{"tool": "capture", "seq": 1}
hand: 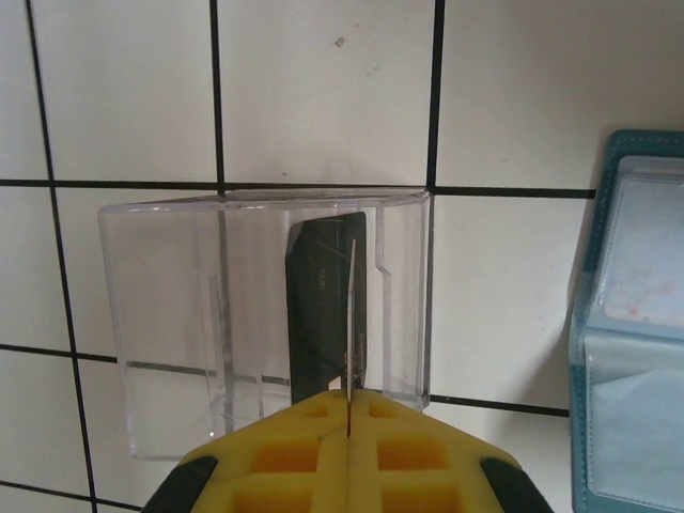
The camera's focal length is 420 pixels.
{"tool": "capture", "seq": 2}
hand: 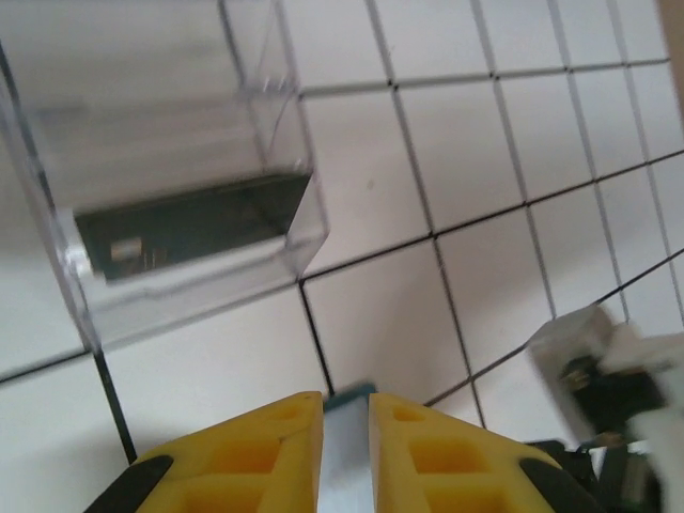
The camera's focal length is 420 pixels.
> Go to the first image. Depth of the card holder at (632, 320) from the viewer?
The card holder at (632, 320) sits 16.9cm from the camera.
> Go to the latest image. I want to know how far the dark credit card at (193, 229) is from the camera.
The camera is separated from the dark credit card at (193, 229) by 17.1cm.
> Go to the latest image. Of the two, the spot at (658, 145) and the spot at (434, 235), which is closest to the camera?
Checking the spot at (658, 145) against the spot at (434, 235), the one with less depth is the spot at (434, 235).
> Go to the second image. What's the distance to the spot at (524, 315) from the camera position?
The range from the camera to the spot at (524, 315) is 31.4cm.
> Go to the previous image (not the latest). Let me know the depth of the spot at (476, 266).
The estimated depth of the spot at (476, 266) from the camera is 18.8cm.
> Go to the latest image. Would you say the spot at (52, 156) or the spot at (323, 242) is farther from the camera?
Comparing the spot at (323, 242) and the spot at (52, 156), the more distant object is the spot at (323, 242).
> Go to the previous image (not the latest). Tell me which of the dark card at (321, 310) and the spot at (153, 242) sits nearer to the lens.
When the dark card at (321, 310) and the spot at (153, 242) are compared by distance to the camera, the closer is the dark card at (321, 310).
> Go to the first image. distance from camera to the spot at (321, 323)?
The spot at (321, 323) lies at roughly 16.6cm from the camera.
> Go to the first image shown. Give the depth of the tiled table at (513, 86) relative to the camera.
The camera is separated from the tiled table at (513, 86) by 17.0cm.
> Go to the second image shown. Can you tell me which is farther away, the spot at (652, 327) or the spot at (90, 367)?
From the camera's viewpoint, the farther of the spot at (652, 327) and the spot at (90, 367) is the spot at (652, 327).
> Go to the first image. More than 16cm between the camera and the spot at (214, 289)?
yes
